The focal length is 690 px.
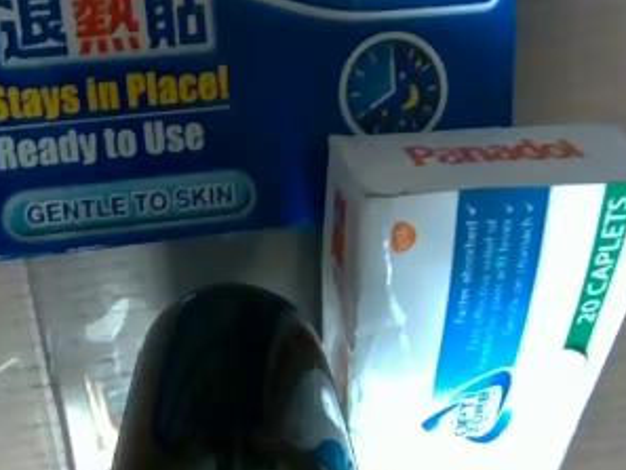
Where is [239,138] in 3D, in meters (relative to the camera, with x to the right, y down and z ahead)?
(-0.014, -0.017, 0.125)

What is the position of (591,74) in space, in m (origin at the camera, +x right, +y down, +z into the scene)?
(0.065, -0.038, 0.176)

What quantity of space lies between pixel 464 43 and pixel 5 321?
0.114 metres

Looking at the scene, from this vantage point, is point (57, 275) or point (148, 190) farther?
point (57, 275)

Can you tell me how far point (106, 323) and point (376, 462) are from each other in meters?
0.071

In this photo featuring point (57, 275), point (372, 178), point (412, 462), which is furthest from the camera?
point (57, 275)

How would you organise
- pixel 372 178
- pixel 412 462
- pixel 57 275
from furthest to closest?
1. pixel 57 275
2. pixel 412 462
3. pixel 372 178

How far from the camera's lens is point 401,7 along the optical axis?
0.129 m

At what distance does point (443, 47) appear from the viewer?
0.132 meters

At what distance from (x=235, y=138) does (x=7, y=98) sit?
0.040m

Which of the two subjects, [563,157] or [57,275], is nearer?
[563,157]

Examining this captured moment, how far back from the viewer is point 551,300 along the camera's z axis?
11.7 centimetres

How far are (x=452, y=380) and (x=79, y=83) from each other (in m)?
0.082

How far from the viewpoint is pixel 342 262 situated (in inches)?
4.57

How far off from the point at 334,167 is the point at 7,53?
5.9 cm

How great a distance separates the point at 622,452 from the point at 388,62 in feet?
0.461

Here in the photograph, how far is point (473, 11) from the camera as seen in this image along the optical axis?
5.22 inches

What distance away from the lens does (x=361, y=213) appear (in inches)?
4.09

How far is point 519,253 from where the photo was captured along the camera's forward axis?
0.111 metres

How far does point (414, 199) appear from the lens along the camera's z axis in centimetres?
10.3

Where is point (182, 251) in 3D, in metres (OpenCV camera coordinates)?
(-0.031, 0.004, 0.158)

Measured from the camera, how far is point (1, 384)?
6.03 inches

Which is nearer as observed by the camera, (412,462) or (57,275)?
(412,462)
